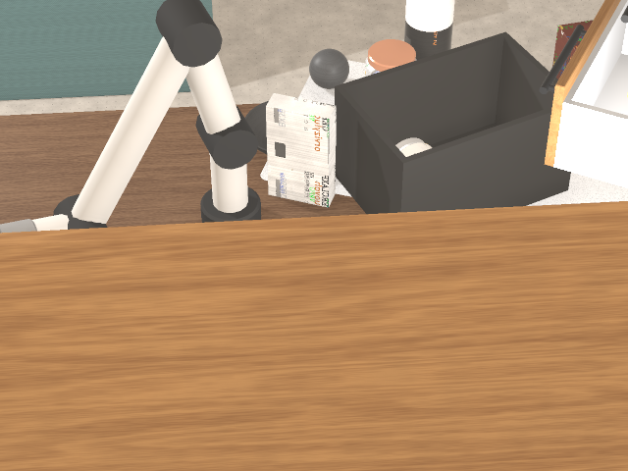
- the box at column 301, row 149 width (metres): 0.10
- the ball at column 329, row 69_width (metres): 0.06
